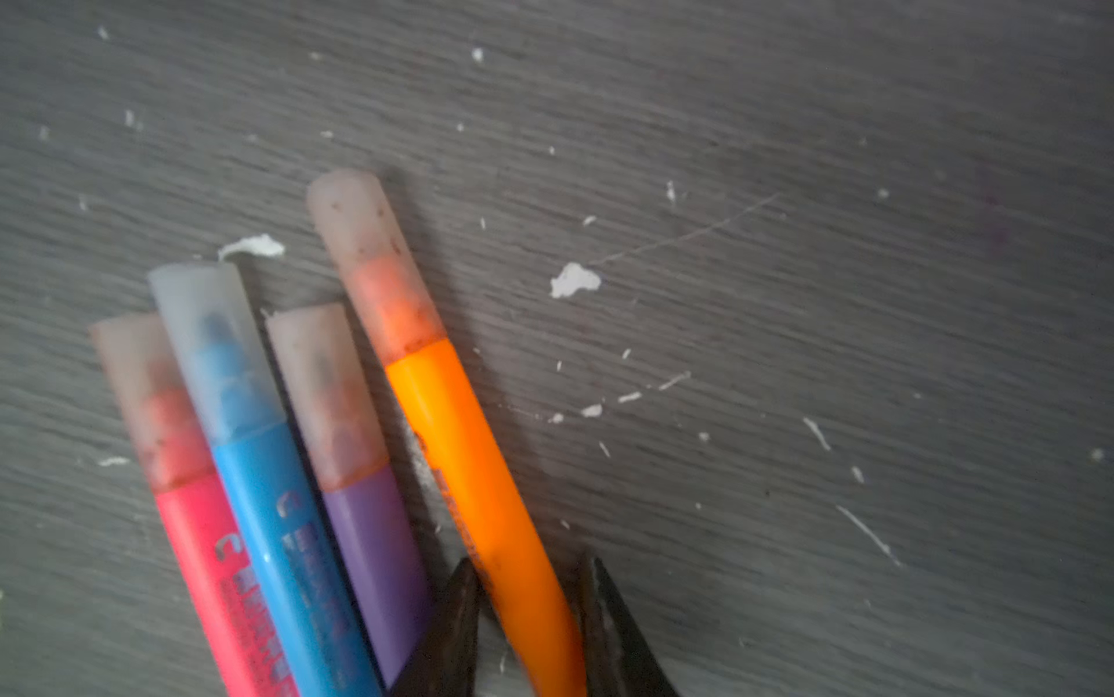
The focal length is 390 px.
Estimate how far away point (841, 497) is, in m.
0.09
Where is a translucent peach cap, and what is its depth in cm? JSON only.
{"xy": [311, 335], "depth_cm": 8.1}
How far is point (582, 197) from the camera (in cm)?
8.6
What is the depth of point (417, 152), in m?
0.09
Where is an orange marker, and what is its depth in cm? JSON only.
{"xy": [350, 209], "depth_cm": 8.0}
